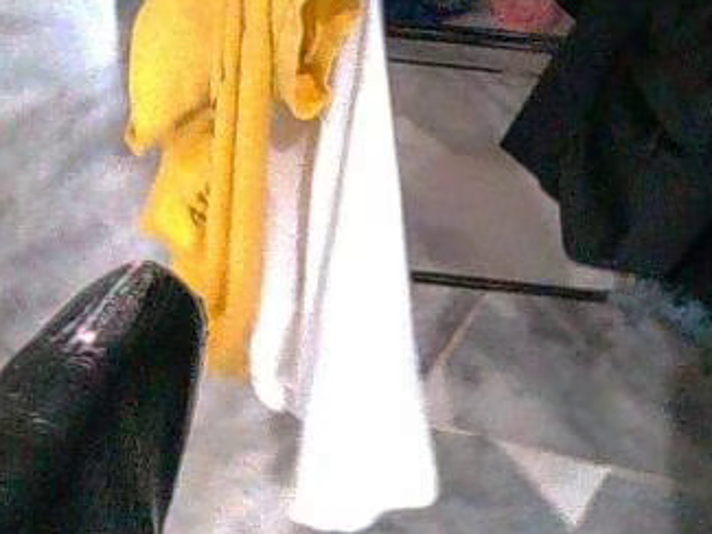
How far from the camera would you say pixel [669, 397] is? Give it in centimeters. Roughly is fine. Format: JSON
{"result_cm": 114}

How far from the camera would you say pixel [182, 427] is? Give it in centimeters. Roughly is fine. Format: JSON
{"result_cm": 10}

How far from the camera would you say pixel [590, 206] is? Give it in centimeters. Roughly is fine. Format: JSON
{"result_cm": 68}

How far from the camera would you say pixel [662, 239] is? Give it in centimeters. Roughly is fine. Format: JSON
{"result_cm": 65}

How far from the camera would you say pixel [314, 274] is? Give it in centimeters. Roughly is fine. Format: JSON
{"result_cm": 60}

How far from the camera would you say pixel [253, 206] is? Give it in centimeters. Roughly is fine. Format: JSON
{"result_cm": 62}

